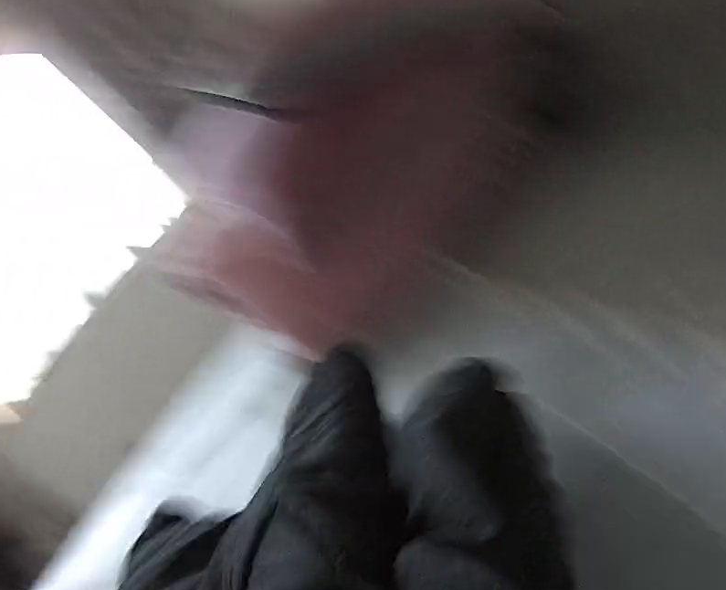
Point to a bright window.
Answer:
(15,214)

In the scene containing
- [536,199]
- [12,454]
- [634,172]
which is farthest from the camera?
[12,454]

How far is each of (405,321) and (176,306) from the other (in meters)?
1.84

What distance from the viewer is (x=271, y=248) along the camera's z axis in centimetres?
70.5

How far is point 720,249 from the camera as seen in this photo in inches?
13.99

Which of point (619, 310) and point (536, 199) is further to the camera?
point (536, 199)

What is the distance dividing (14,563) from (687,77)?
2.92 metres

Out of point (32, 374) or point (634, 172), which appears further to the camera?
point (32, 374)

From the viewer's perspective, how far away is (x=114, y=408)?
7.427 feet

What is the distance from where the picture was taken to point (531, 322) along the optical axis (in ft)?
1.57

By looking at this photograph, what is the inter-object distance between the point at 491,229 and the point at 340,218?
0.626 feet

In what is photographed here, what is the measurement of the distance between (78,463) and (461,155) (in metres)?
2.19

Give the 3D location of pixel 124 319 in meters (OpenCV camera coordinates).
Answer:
(-1.015, 0.056, 2.278)

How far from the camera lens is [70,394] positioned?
7.263ft

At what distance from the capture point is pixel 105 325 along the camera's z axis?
225.9 cm

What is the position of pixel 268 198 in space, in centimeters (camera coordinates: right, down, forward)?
(-11.2, -11.9, 66.8)

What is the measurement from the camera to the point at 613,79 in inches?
25.50

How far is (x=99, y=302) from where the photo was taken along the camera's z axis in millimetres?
2255
